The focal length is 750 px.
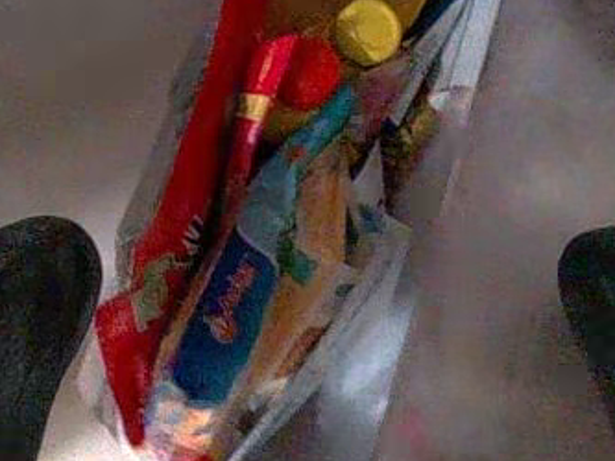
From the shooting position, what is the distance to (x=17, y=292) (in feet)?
0.255

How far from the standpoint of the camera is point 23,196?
595 mm

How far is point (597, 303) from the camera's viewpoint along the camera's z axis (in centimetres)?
9.6

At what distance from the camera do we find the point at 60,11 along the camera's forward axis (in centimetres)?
60.9

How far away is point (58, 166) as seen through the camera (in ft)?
1.993

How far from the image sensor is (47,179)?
0.604 metres

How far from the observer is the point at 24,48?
1.959 feet
